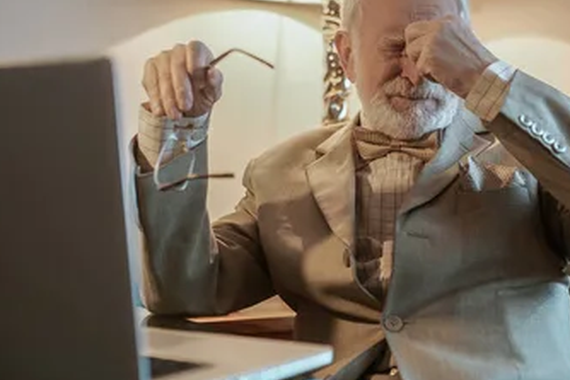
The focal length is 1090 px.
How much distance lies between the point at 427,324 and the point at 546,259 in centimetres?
17

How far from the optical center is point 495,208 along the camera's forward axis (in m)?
1.29

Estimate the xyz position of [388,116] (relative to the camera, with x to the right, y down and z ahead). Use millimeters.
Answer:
(131, -93, 1371)

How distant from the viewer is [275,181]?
4.68ft

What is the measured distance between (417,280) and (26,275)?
1.86ft

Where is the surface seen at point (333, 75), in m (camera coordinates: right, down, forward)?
(0.08, -0.20, 1.88)

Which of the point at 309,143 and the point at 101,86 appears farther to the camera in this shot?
the point at 309,143

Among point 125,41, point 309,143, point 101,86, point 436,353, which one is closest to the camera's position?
point 101,86

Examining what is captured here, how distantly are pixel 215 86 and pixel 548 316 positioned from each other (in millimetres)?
479

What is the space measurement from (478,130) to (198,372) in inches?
22.0

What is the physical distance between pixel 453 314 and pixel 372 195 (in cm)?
19

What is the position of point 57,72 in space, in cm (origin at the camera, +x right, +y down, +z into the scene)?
(-16, -8, 76)

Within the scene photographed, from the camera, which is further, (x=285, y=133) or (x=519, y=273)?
(x=285, y=133)

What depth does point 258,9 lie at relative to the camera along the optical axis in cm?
207

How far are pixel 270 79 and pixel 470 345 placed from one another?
97cm

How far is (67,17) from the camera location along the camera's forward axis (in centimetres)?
180

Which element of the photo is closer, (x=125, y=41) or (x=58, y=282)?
(x=58, y=282)

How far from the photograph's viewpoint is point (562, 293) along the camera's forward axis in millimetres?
1312

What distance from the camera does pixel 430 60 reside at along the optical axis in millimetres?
1218

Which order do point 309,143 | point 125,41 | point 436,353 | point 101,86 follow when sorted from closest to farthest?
point 101,86 < point 436,353 < point 309,143 < point 125,41

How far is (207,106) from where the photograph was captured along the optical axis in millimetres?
1289

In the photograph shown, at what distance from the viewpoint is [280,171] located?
1435 millimetres

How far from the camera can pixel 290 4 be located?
212 centimetres
